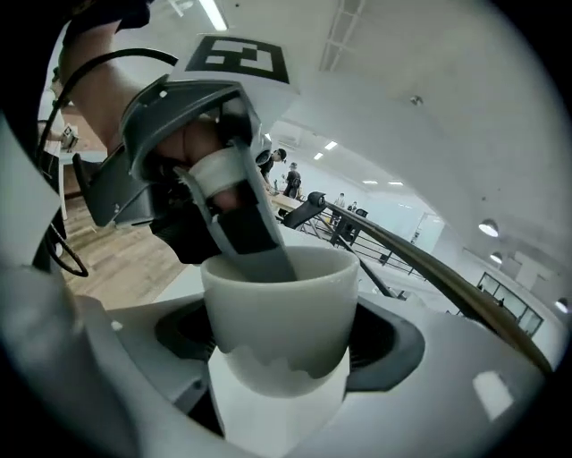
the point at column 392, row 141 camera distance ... 2024 mm
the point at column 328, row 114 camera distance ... 2030 mm
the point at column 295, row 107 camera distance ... 2035 mm
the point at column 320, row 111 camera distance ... 2017 mm
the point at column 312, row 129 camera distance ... 2232 mm
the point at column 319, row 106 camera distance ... 1968 mm
